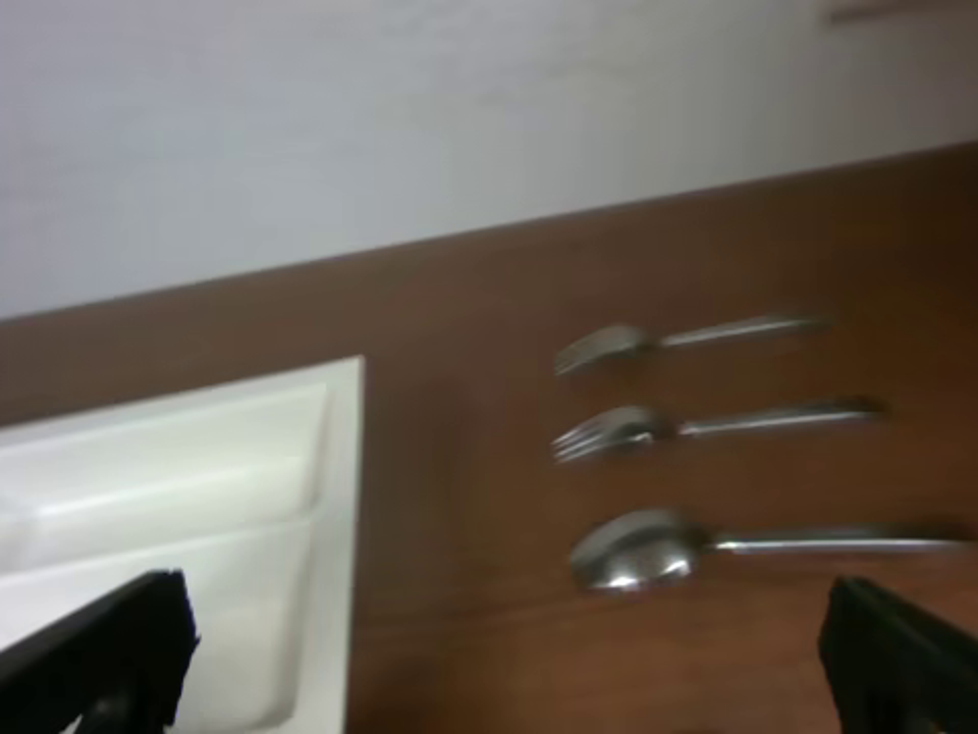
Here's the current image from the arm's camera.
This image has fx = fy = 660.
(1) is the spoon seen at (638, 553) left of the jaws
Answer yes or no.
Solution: no
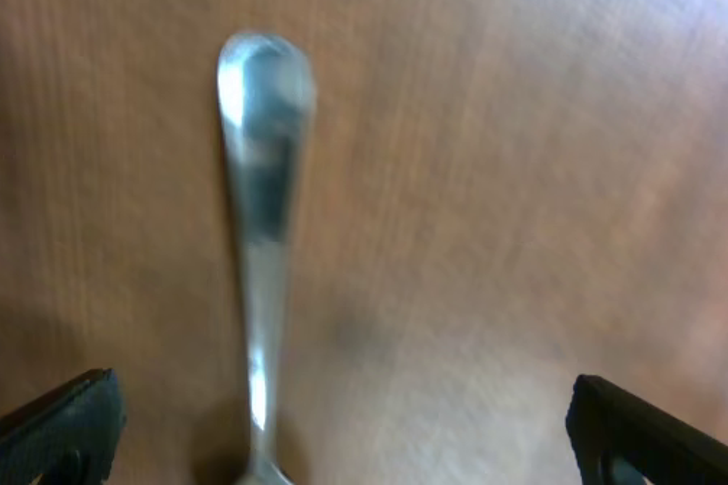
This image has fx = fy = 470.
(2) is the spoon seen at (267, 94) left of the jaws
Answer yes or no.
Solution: yes
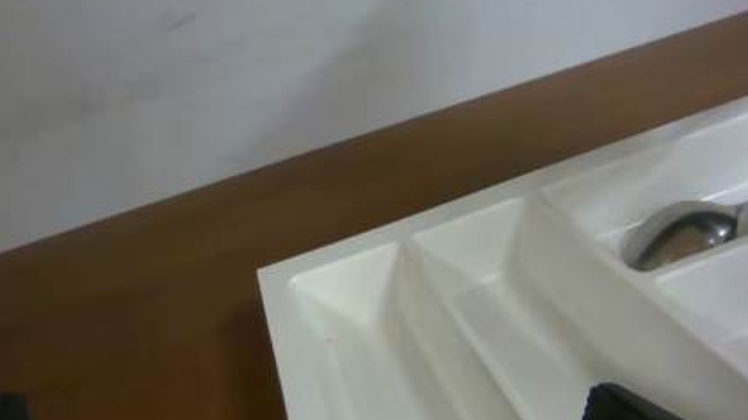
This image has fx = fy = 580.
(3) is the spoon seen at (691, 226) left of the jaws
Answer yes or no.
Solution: no
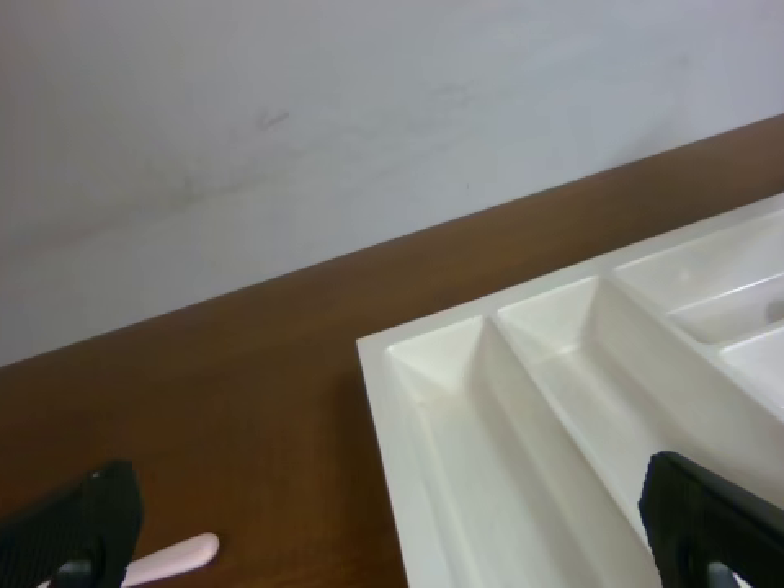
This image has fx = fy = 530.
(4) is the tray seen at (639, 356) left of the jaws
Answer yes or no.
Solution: no
